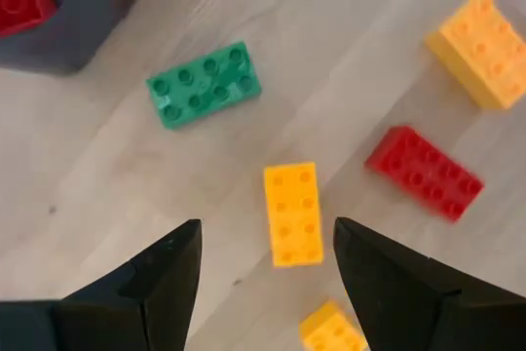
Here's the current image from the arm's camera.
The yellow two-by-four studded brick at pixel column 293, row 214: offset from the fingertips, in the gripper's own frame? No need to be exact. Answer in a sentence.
The gripper should go 0.02 m right, 0.03 m down and 0.08 m forward.
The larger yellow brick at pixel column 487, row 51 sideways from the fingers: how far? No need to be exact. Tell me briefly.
Close to 0.13 m right.
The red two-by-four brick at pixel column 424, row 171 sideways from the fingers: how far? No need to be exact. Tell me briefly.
Close to 0.10 m right.
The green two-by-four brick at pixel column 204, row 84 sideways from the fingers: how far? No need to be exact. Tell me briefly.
Close to 0.03 m left.
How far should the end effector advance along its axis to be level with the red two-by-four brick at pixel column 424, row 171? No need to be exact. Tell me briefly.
About 0.09 m.
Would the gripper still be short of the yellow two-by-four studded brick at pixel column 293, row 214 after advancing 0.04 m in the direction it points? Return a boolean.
True
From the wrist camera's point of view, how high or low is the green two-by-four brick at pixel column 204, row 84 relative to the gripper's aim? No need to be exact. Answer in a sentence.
Jog 0.04 m up.
